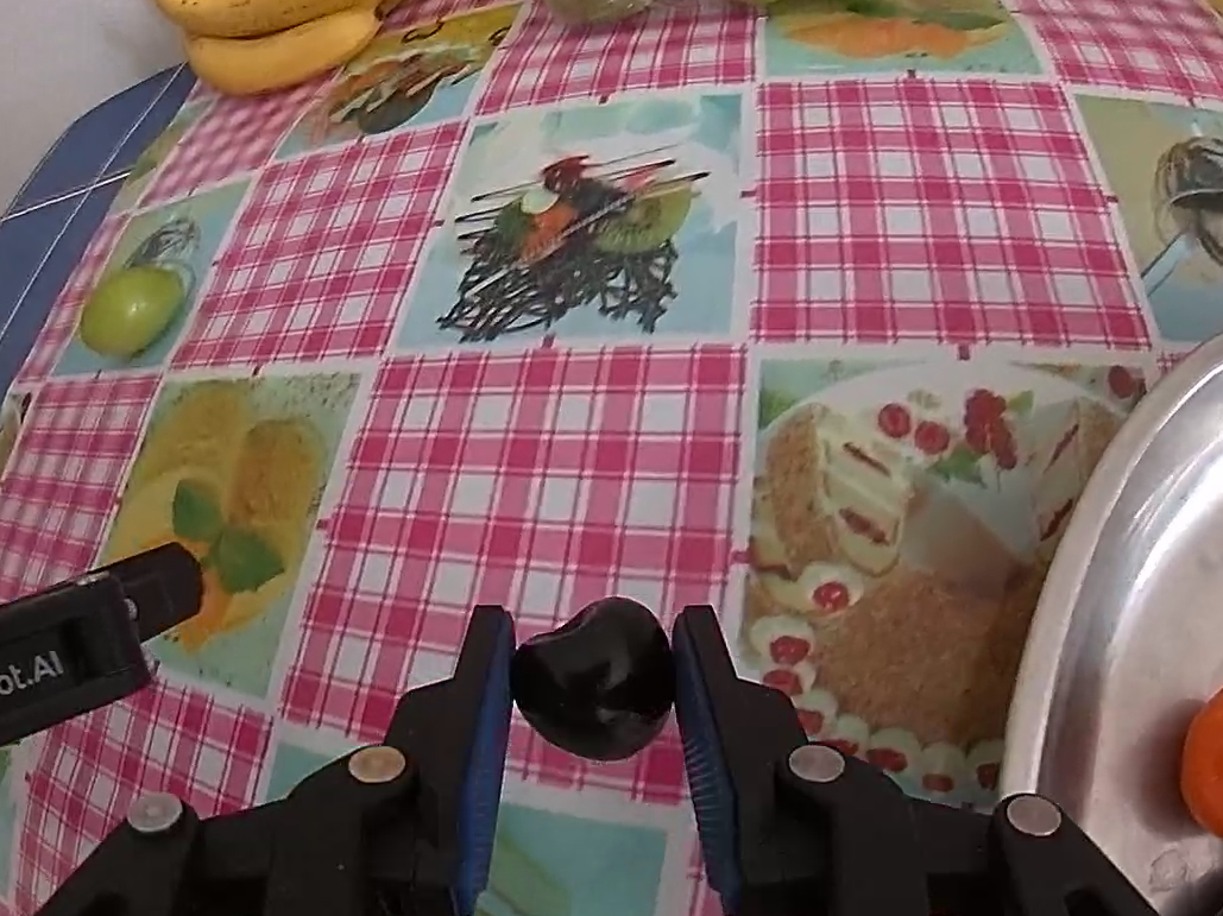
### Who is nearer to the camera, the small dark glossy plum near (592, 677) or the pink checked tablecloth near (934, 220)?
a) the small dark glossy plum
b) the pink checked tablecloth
a)

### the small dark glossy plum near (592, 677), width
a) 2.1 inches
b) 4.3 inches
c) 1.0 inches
c)

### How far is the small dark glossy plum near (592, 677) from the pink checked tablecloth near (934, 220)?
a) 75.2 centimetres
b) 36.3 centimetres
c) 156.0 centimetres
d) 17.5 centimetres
d)

